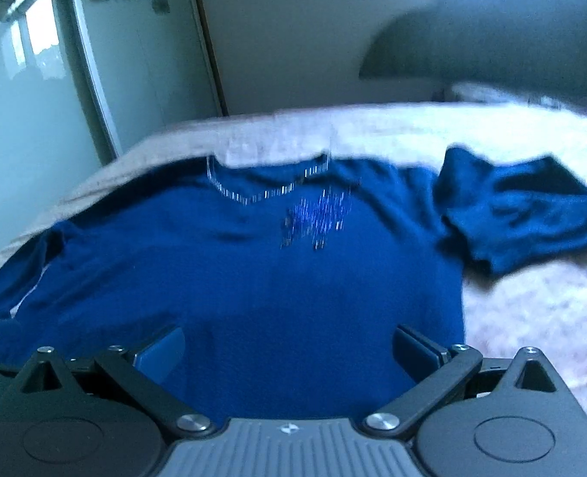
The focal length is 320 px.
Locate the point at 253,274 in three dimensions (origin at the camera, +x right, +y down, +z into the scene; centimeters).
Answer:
(-3.0, 2.7, 24.3)

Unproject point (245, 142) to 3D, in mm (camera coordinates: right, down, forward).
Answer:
(-89, -178, 574)

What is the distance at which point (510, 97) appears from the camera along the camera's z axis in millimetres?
821

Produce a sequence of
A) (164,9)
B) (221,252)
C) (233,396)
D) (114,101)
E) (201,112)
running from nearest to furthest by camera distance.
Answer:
1. (233,396)
2. (221,252)
3. (114,101)
4. (164,9)
5. (201,112)

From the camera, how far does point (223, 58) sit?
1469 millimetres

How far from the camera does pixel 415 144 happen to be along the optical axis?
0.45 metres

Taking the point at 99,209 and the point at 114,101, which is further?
the point at 114,101

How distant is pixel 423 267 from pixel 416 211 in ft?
0.27

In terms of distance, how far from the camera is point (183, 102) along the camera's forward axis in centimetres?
130.6

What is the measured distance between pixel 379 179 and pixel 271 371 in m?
0.26

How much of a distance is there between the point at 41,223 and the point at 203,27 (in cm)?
138.1

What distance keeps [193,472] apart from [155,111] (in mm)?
1338

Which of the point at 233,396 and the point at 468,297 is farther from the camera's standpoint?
the point at 468,297

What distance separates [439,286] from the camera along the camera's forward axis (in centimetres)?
20.1

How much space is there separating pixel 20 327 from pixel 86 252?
0.12 meters

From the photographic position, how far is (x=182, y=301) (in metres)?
0.23

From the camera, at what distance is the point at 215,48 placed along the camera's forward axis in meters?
1.44

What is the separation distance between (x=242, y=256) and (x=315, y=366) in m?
0.12

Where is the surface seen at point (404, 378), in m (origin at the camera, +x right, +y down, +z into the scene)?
(0.060, 0.074, 0.152)

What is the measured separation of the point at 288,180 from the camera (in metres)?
0.38

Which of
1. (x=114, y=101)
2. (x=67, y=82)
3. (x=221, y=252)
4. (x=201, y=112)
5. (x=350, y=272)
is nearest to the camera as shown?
(x=350, y=272)

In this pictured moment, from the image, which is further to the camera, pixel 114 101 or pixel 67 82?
pixel 114 101

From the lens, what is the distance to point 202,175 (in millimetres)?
430
